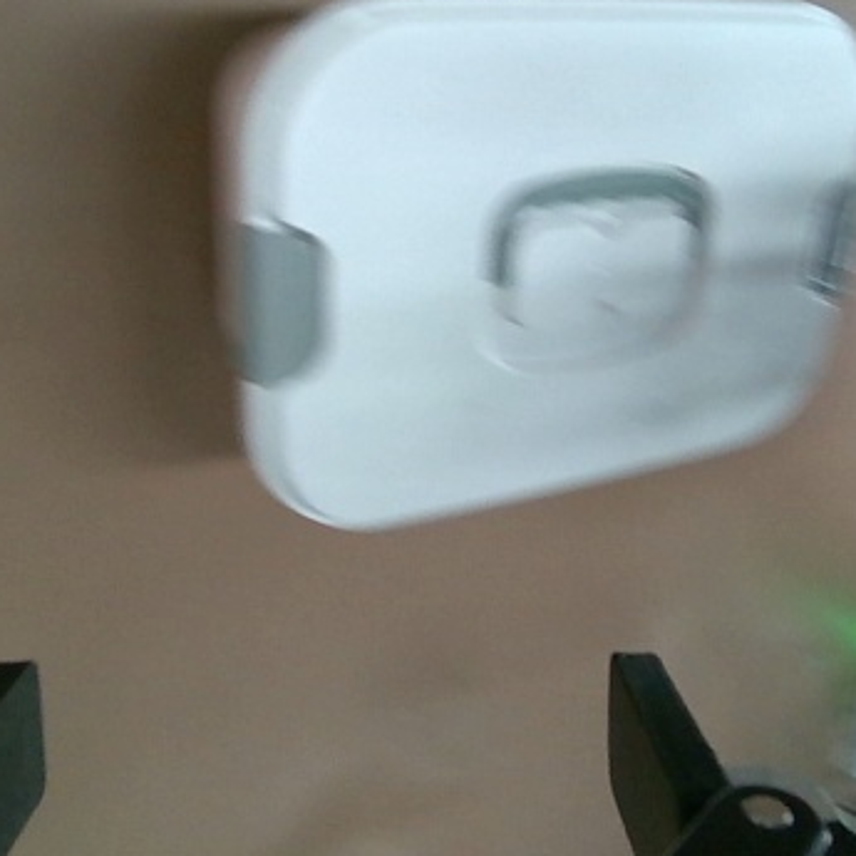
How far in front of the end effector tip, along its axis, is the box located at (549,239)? 277 mm
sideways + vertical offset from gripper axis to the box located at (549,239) Right: 81 mm, then up: 70 mm
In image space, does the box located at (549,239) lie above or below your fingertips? Above
